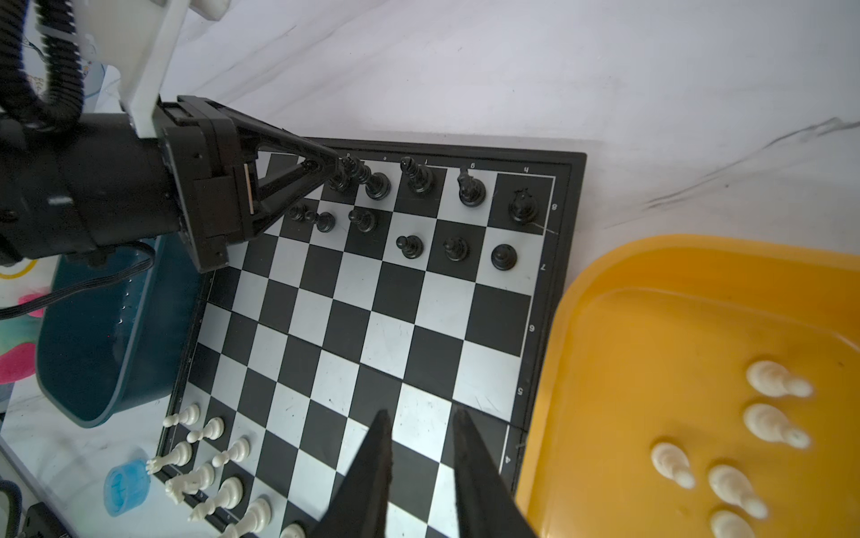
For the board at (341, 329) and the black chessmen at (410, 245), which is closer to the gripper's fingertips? black chessmen
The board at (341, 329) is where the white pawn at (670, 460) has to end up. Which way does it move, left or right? left
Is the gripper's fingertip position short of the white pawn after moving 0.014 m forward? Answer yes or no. yes
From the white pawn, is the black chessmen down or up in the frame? up
